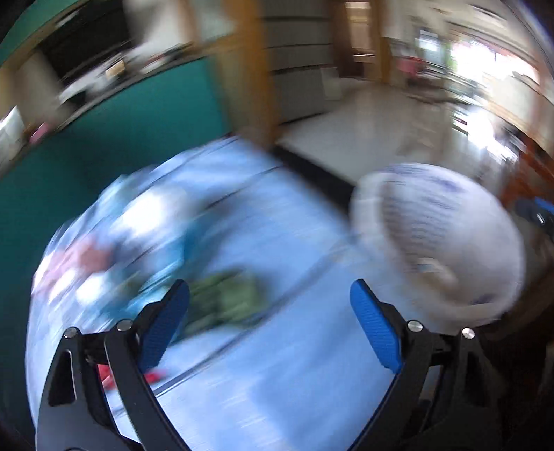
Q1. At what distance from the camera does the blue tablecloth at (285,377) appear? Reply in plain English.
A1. 12.7cm, roughly.

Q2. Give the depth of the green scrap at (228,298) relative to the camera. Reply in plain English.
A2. The green scrap at (228,298) sits about 16.4cm away.

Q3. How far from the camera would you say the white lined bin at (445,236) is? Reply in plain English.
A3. It's 32.8cm away.

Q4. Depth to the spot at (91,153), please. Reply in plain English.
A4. 108.6cm from the camera.

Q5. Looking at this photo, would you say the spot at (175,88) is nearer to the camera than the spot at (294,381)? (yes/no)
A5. no

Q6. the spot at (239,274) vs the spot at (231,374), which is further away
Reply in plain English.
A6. That would be the spot at (239,274).

